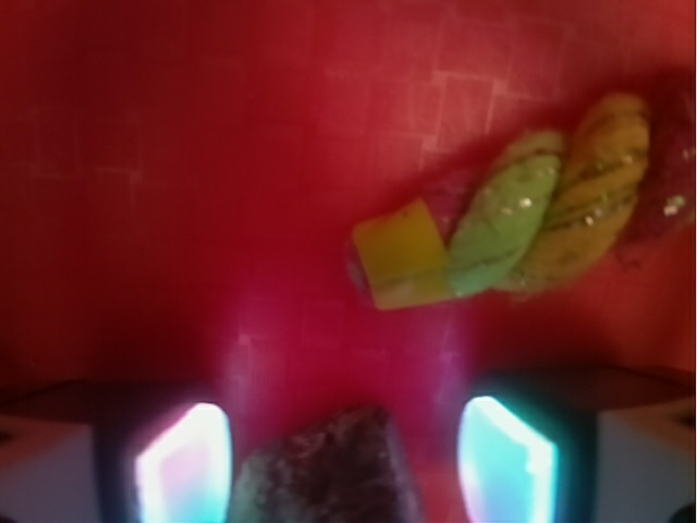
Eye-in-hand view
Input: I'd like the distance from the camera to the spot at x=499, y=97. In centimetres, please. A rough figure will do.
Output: 6 centimetres
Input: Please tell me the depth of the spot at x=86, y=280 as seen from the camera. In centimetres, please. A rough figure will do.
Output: 8 centimetres
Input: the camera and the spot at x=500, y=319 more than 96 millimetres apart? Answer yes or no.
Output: no
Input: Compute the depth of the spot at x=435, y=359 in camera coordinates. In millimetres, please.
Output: 79 millimetres
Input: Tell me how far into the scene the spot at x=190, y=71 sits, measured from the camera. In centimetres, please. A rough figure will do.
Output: 6 centimetres
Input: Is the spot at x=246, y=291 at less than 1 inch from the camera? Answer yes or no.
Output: no
